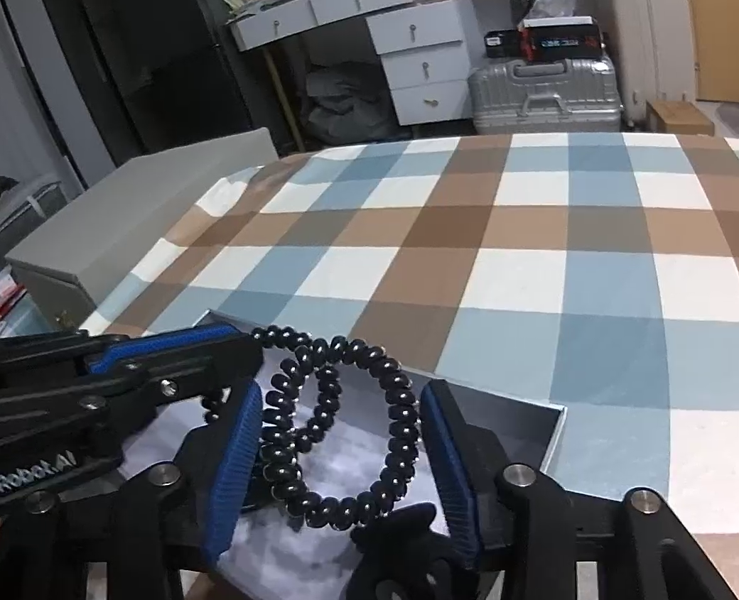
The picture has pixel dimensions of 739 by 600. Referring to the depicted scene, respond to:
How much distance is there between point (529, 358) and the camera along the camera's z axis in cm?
22.3

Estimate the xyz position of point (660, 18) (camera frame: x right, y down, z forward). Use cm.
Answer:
(94.4, -86.2, 94.0)

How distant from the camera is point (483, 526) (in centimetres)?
6.9

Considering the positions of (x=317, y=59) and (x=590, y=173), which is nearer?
(x=590, y=173)

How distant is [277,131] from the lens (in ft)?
6.43

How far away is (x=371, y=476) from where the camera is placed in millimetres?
190

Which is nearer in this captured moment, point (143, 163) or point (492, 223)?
point (492, 223)

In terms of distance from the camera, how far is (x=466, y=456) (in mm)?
86

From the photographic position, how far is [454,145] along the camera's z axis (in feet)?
1.55

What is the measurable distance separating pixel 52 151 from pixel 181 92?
60.46 inches

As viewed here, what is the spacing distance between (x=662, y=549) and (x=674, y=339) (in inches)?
7.23

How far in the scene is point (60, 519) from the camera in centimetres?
6.0

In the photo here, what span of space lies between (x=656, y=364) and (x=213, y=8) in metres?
2.04

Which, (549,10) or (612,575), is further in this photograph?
(549,10)

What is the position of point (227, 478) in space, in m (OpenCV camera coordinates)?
(-0.029, 0.037, 0.081)

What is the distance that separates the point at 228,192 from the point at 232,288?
0.705ft

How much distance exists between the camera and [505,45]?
118.1 cm

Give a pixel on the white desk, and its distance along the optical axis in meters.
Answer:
(365, 3), 1.303 meters
